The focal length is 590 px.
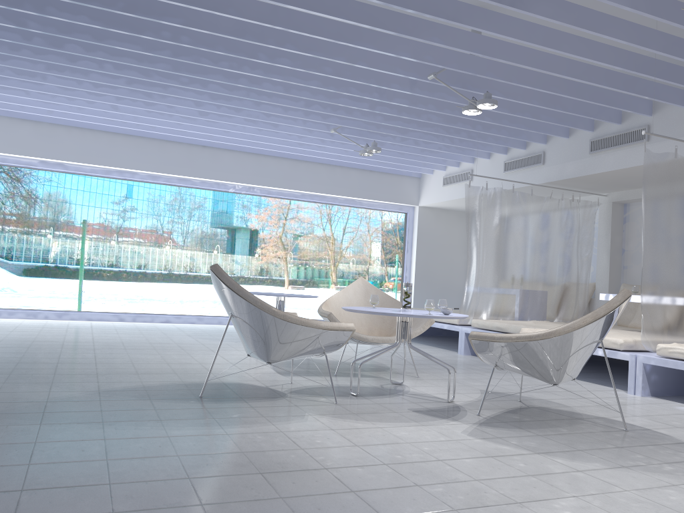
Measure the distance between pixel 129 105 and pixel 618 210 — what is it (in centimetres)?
583

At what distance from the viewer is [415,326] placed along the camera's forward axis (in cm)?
468

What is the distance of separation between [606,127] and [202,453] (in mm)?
5444

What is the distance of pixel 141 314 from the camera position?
26.0 feet

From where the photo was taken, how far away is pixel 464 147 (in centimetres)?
771

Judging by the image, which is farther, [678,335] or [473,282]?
[473,282]

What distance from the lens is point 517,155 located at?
24.1ft

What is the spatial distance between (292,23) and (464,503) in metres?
3.42

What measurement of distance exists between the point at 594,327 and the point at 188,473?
85.4 inches

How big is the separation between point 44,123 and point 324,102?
3705 mm

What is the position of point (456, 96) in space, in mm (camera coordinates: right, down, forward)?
(1078, -1506, 5575)

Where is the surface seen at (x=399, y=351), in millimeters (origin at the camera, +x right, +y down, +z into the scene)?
(610, 1017, 6328)

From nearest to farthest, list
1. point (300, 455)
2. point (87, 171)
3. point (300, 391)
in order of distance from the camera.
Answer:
point (300, 455)
point (300, 391)
point (87, 171)

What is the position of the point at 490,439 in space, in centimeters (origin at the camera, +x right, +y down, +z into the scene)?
(70, 86, 279)

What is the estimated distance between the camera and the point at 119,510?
170 cm

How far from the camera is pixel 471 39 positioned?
4379 mm

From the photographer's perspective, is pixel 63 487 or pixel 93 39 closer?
pixel 63 487

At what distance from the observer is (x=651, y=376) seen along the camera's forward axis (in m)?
4.38

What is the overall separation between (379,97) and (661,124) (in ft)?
8.67

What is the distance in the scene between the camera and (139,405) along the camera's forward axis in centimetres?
303

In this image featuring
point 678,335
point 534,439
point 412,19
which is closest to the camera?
point 534,439

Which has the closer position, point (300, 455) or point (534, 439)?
point (300, 455)

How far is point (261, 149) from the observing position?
843 cm
